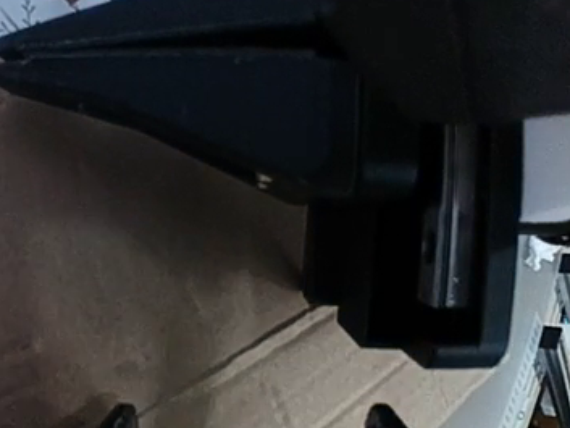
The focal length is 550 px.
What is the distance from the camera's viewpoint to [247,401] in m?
0.109

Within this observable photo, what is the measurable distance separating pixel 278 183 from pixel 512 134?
39 millimetres

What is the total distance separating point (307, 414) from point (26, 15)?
0.518 feet

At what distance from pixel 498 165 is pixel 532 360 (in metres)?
0.607

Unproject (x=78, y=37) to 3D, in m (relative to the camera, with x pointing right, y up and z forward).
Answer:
(-0.038, 0.032, 0.092)

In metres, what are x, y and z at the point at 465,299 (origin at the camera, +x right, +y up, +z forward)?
(0.029, -0.014, 0.086)

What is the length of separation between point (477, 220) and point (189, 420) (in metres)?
0.064

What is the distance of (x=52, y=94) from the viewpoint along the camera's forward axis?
0.096 meters

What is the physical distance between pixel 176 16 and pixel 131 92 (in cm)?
1.5

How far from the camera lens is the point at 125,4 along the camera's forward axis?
0.091 metres

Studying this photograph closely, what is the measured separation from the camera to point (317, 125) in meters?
0.081

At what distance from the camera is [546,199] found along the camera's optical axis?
0.087m

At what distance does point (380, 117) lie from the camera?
0.261ft

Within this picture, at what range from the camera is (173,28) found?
0.087 m

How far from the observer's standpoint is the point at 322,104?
8.1 centimetres

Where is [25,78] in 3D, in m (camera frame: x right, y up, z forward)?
(-0.051, 0.026, 0.096)

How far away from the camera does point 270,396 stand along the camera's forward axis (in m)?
0.113
